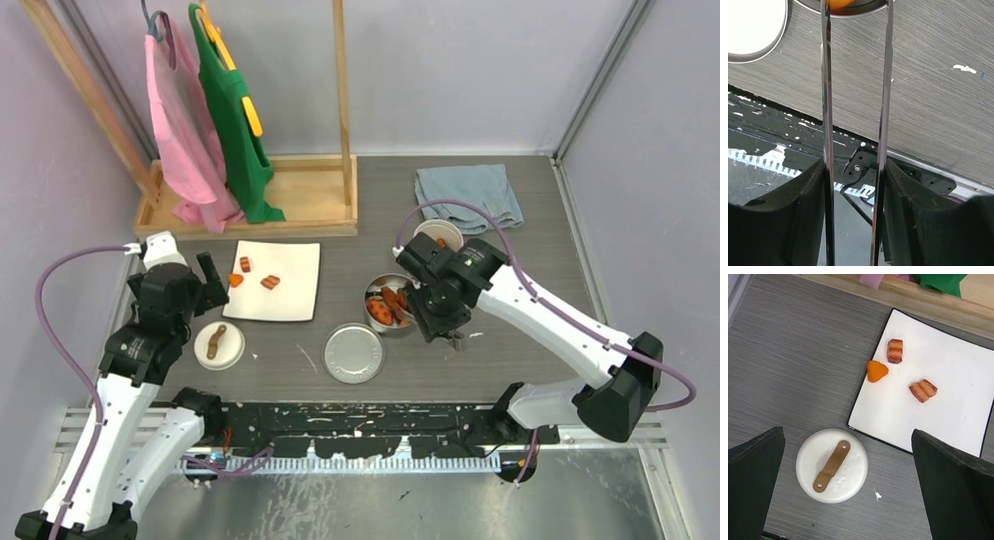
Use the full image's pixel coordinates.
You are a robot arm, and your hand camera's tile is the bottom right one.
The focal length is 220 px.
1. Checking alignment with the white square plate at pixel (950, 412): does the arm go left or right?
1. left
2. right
2
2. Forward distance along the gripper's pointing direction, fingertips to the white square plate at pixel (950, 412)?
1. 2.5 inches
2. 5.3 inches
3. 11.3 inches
2
